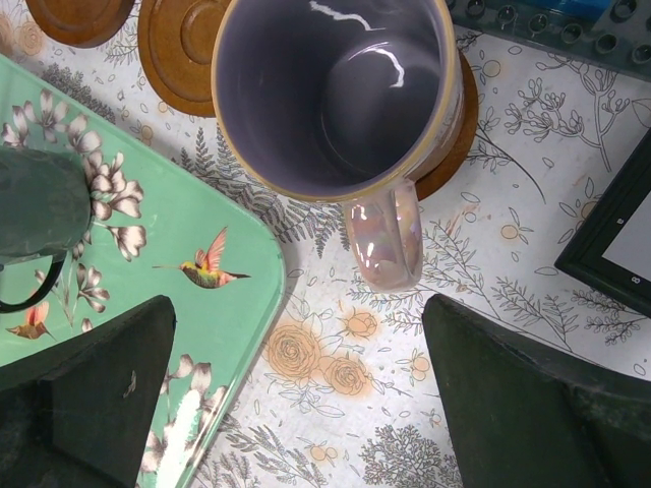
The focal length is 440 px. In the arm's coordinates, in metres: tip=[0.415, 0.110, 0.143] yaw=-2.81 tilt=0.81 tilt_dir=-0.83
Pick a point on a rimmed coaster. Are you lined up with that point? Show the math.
Rimmed coaster: at (178, 22)
Where the gripper would land, going straight down: (386, 248)
Offset right in the image ~ -0.142 m
Offset up in the image ~ 0.148 m
Image right, in the arm's axes = (cos(yaw), sin(yaw)) = (cos(-2.81), sin(-2.81)) = (-0.946, -0.326)
Image up, in the arm's axes = (-sin(yaw), cos(yaw)) = (0.326, -0.946)
Move = offset right * image right + offset up * image up = -0.142 * (-0.946, -0.326) + 0.148 * (0.326, -0.946) = (0.183, -0.094) m
Goal = tip + move = (0.415, 0.110) + (0.183, -0.094) = (0.598, 0.016) m
Length of the move = sqrt(0.183**2 + (-0.094)**2) = 0.206 m
Lined up (within 0.02 m)? 0.206 >= 0.02, so no
